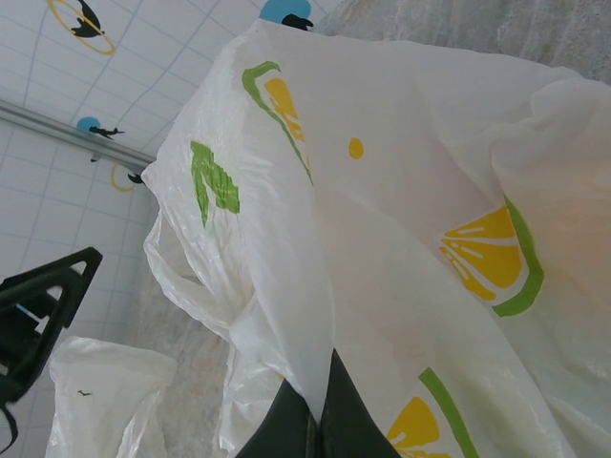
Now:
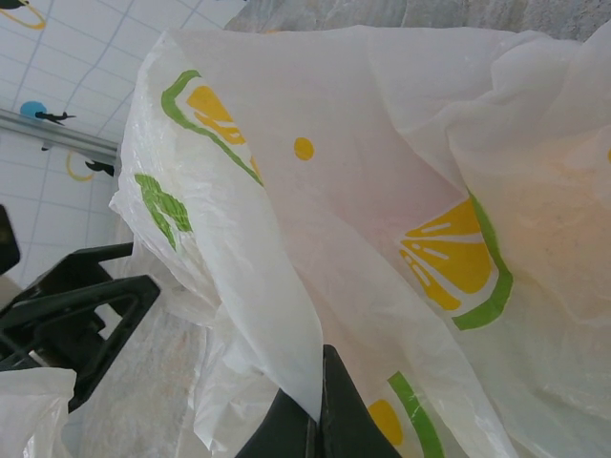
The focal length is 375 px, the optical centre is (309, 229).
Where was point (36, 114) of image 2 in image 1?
[90, 129]
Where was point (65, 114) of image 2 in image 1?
[116, 130]
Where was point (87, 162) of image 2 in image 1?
[129, 175]
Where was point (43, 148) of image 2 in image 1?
[92, 159]
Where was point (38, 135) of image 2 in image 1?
[89, 148]
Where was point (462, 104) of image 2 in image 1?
[496, 135]
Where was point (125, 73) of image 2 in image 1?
[176, 96]
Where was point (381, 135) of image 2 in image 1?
[425, 158]
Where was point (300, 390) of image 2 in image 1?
on the gripper
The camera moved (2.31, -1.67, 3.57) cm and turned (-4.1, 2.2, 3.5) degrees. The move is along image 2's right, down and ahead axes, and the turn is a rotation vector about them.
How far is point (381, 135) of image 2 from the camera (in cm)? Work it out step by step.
In image 1: (425, 158)
Lens distortion: small
Without the rotation = (425, 158) rotated by (4.1, -2.2, -3.5) degrees = (406, 124)
Disparity in x = 406 - 381 = 25 px
Pixels from centre = 406 - 309 = 97 px
Depth = (focal length · move right - pixels from centre · move ahead) / disparity = (375 · 2.31 - 97 · 3.57) / 25 = (866.25 - 346.29) / 25 = 519.96 / 25 = 20.8 cm
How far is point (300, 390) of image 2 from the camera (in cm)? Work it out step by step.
In image 1: it moves with the camera, so can't triangulate
Depth by eye ≈ 6.8 cm
